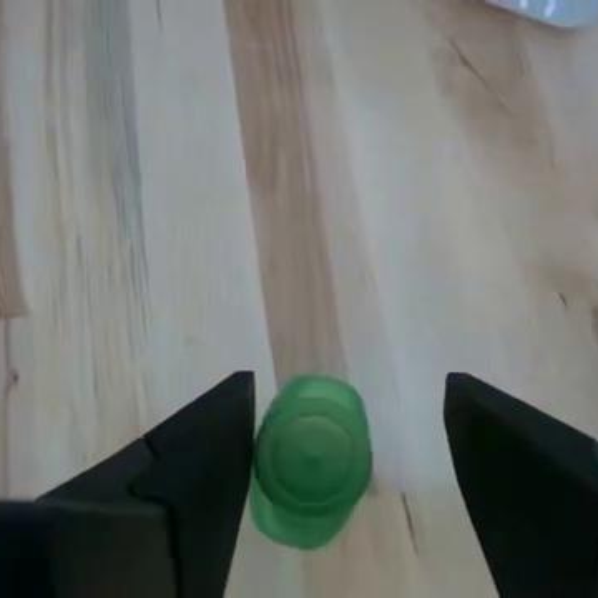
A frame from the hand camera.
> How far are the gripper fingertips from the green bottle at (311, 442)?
15 millimeters
